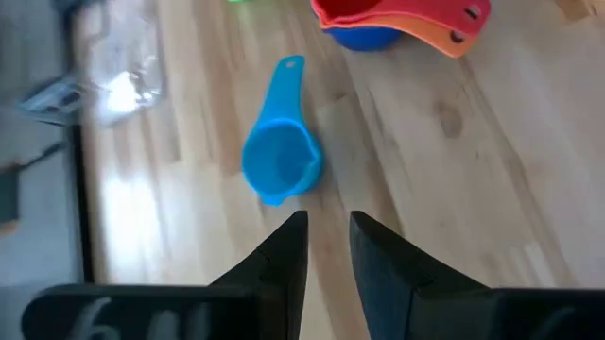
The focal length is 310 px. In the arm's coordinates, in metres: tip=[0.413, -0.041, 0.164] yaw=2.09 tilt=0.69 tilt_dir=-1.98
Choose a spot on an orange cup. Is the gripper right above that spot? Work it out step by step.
Orange cup: pixel (430, 26)
Spot straight below the gripper: (407, 228)
Error right in the picture ≈ 0.035 m
Error up in the picture ≈ 0.139 m
Picture right, in the arm's axes = (cos(yaw), sin(yaw)) = (cos(2.09), sin(2.09)) = (-0.496, 0.868)
Picture up, in the arm's axes = (-sin(yaw), cos(yaw)) = (-0.868, -0.496)
Move = error right · picture right + error up · picture up = 0.035 · (-0.496, 0.868) + 0.139 · (-0.868, -0.496) = (-0.138, -0.039) m
New position = tip + move = (0.413, -0.041) + (-0.138, -0.039) = (0.275, -0.080) m
Length of the move = √((-0.138)² + (-0.039)²) = 0.143 m
Lined up (within 0.02 m)? 0.143 ≥ 0.02, so no
